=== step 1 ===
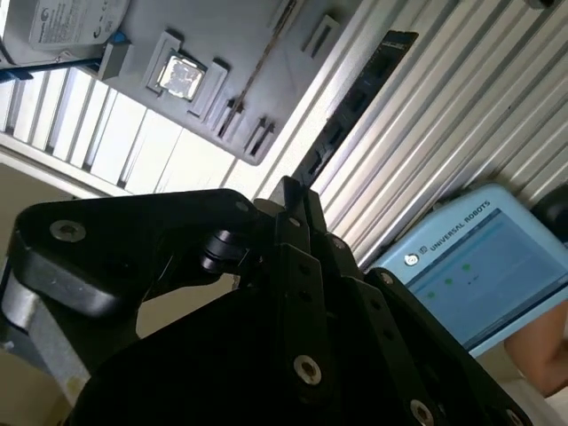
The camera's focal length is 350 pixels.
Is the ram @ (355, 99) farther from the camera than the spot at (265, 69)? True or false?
False.
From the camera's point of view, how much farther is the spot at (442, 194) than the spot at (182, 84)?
3.0 in.
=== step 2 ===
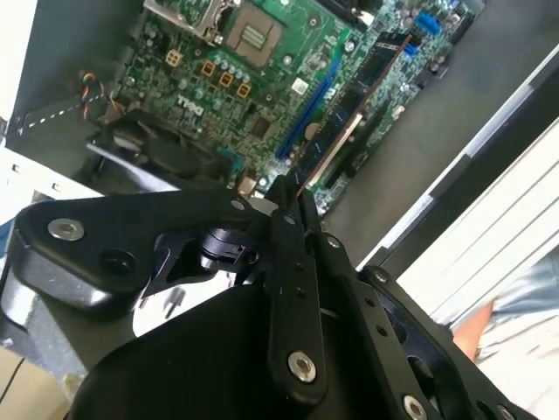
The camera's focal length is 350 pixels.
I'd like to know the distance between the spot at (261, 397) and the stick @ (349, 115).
4.5 in.
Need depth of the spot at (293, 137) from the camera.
13.6 in.
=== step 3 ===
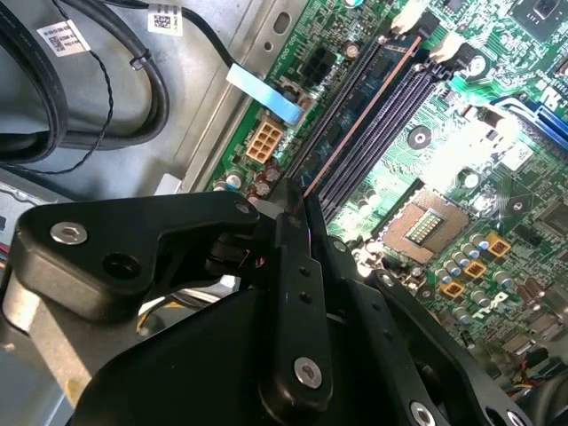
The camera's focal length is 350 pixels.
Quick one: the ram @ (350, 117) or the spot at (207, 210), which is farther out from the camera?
The ram @ (350, 117).
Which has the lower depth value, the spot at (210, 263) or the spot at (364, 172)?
The spot at (210, 263).
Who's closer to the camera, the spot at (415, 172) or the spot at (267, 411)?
The spot at (267, 411).
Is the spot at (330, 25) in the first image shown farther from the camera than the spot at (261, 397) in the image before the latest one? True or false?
True.
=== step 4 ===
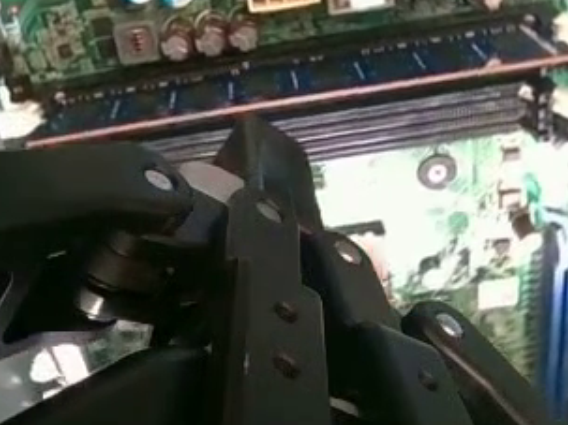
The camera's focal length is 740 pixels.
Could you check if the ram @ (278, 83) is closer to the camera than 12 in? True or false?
True.
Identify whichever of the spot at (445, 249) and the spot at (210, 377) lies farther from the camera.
The spot at (445, 249).
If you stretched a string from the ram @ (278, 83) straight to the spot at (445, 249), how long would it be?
3.7 in.
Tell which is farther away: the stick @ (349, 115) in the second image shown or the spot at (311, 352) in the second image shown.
The stick @ (349, 115) in the second image shown.
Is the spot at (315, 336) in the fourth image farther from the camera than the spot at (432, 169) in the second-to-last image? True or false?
False.
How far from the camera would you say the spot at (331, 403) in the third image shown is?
2.6 in.
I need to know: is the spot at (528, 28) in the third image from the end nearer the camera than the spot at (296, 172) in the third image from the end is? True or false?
False.
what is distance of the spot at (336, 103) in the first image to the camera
13.9 in.
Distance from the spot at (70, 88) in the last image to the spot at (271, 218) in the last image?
4.2 in.
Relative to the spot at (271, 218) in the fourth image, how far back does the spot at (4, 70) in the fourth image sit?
3.2 in.
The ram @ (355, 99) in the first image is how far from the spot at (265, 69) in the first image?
8.2 in.
